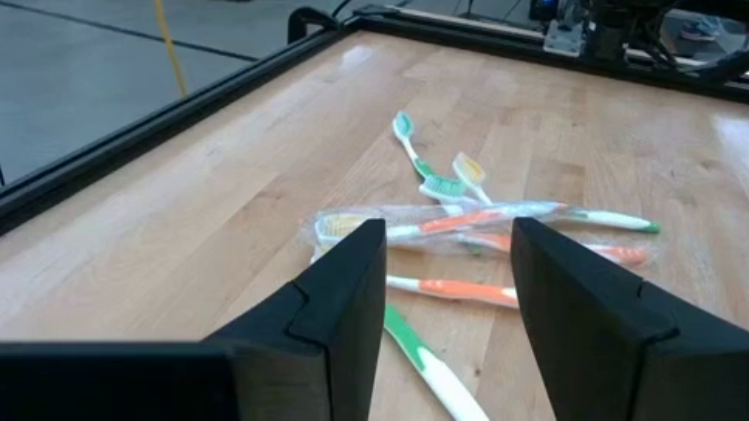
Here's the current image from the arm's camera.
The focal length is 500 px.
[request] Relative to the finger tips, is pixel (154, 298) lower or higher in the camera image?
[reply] Lower
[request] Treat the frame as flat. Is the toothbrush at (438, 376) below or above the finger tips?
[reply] Below
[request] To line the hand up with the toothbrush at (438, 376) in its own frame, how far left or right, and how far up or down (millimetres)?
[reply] 8 mm to the right and 133 mm down
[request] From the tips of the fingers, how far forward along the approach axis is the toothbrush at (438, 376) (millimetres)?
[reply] About 95 mm
